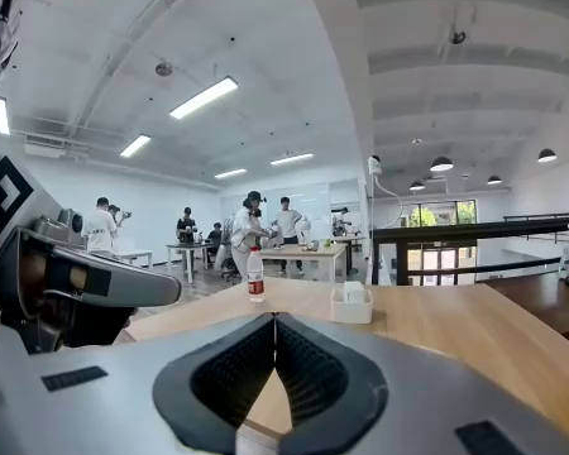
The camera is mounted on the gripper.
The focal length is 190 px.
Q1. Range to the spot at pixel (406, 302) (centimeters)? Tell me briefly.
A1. Measured from the camera, the spot at pixel (406, 302) is 61 centimetres away.

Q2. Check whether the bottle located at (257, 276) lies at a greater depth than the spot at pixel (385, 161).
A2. No

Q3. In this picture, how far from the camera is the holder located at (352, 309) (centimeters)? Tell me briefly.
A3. In this image, the depth of the holder located at (352, 309) is roughly 52 centimetres.

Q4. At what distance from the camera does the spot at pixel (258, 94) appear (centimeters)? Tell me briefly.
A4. In camera coordinates, the spot at pixel (258, 94) has a depth of 316 centimetres.

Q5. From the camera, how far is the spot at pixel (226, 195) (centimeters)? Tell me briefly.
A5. In camera coordinates, the spot at pixel (226, 195) has a depth of 626 centimetres.

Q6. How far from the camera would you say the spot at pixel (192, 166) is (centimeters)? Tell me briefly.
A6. Seen from the camera, the spot at pixel (192, 166) lies at a depth of 590 centimetres.

